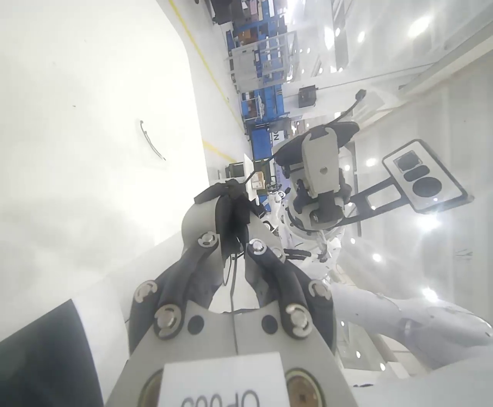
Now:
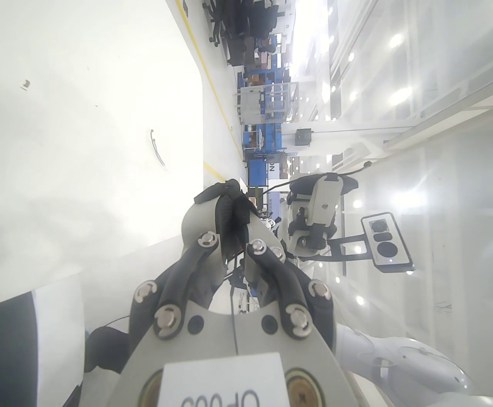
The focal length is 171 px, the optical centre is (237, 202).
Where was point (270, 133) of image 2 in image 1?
[271, 97]
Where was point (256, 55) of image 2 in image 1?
[244, 5]
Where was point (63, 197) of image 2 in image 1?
[63, 213]
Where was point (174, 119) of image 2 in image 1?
[163, 103]
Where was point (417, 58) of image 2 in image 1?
out of view
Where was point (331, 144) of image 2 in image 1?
[339, 100]
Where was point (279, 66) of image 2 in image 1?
[272, 14]
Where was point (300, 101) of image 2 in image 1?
[300, 54]
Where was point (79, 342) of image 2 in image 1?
[120, 328]
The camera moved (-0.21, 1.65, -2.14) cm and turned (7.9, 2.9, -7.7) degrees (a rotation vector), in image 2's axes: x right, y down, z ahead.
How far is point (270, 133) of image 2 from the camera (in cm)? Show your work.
Match in image 1: (271, 97)
Lens distortion: small
Without the rotation = (271, 97) rotated by (-7.9, -2.9, 7.7) degrees = (271, 132)
Shift in x = 271 - 270 = 1 px, too small to triangulate
Estimated depth ≈ 566.2 cm
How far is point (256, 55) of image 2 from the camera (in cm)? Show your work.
Match in image 1: (244, 5)
Lens distortion: small
Without the rotation = (244, 5) rotated by (-7.9, -2.9, 7.7) degrees = (256, 55)
Shift in x = 256 - 256 = 0 px, too small to triangulate
Estimated depth ≈ 449.2 cm
